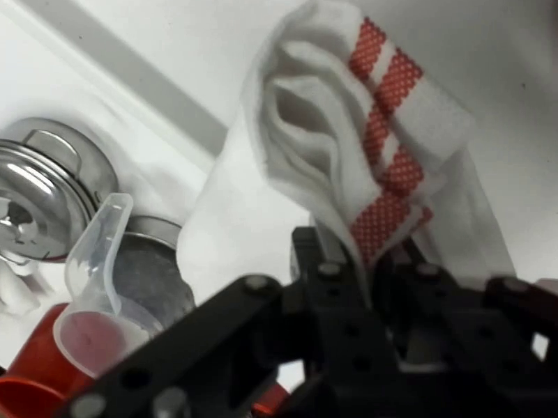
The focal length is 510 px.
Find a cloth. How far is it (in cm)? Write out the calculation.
Position in the image: (345, 154)
Edge pixels: (327, 0), (344, 244)
Apparent span = √((344 - 327)² + (244 - 0)²) = 245 px
Physical span ≈ 7.3 cm
Distance from the camera = focal length × physical span / apparent span = 510 × 7.3 / 245 = 15.2 cm
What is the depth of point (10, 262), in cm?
37.4
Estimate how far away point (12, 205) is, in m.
0.313
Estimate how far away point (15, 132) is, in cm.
31.4
